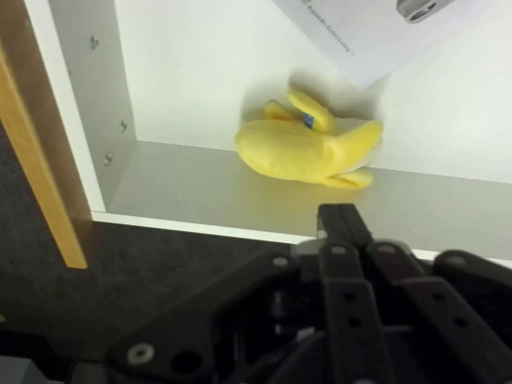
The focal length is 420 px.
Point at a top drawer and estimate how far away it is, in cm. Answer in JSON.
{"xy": [209, 229], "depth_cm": 36.6}
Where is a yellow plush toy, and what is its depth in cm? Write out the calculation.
Pixel: (290, 149)
Opposite edges: (242, 122), (374, 151)
Size in pixels = sqrt((374 - 242)**2 + (151 - 122)**2) = 135 px
True size ~ 11.7 cm
Depth = focal length * true size / size in pixels = 420 * 11.7 / 135 = 36.4 cm
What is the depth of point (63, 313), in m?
2.413
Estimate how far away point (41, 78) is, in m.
0.257
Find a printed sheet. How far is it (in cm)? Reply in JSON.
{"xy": [318, 11], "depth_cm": 30.8}
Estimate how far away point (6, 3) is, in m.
0.220
